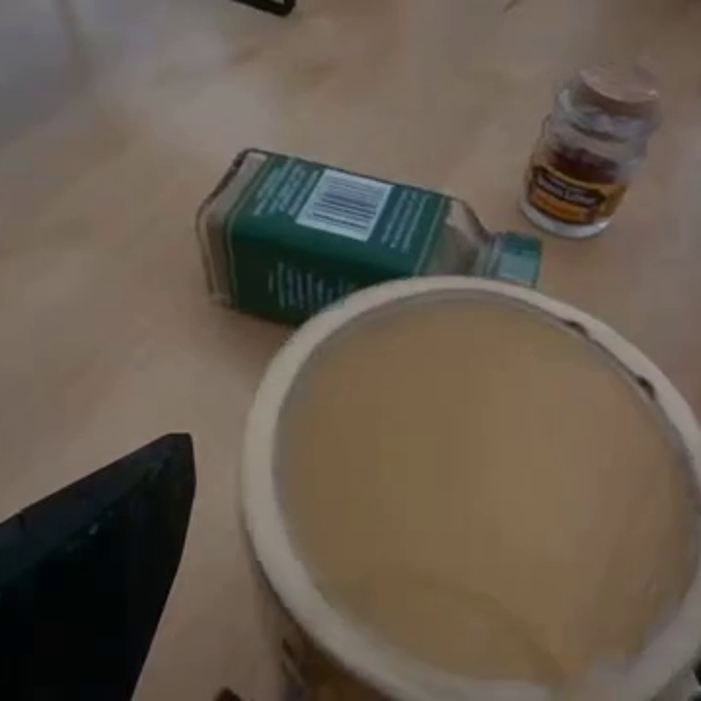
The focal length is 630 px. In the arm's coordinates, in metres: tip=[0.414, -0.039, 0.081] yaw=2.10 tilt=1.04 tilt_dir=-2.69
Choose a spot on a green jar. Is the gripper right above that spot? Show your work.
Green jar: at (355, 222)
Going straight down, the gripper lands at: (353, 607)
Gap right in the picture ≈ -0.004 m
Gap up in the picture ≈ 0.100 m
Picture right, in the arm's axes = (cos(yaw), sin(yaw)) = (cos(2.10), sin(2.10)) = (-0.505, 0.863)
Picture up, in the arm's axes = (-sin(yaw), cos(yaw)) = (-0.863, -0.505)
Move = gap right · picture right + gap up · picture up = -0.004 · (-0.505, 0.863) + 0.100 · (-0.863, -0.505) = (-0.084, -0.054) m
New position = tip + move = (0.414, -0.039) + (-0.084, -0.054) = (0.330, -0.093) m
Length of the move = √((-0.084)² + (-0.054)²) = 0.100 m
Lined up (within 0.02 m)? 0.100 ≥ 0.02, so no
